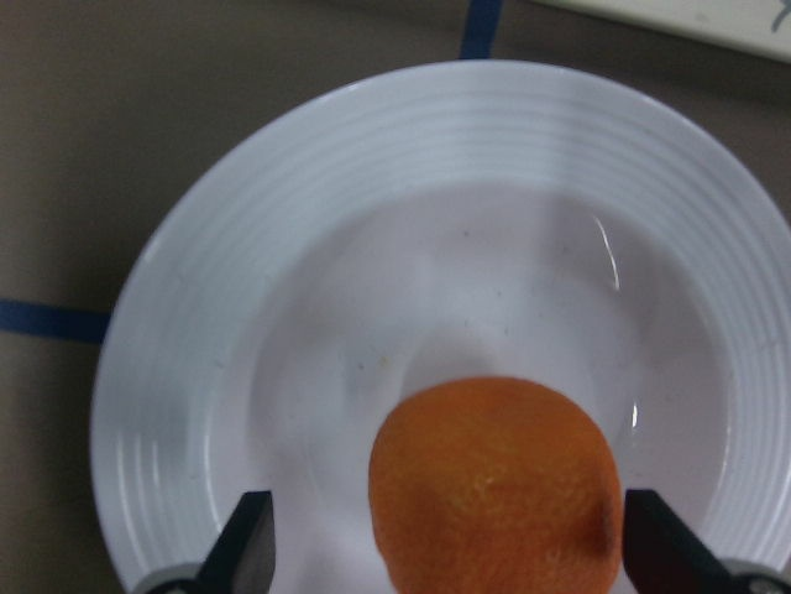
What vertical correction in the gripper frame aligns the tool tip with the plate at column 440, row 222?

7.9 cm up

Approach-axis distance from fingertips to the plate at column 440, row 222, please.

1.5 cm

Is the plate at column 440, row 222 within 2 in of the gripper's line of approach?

no

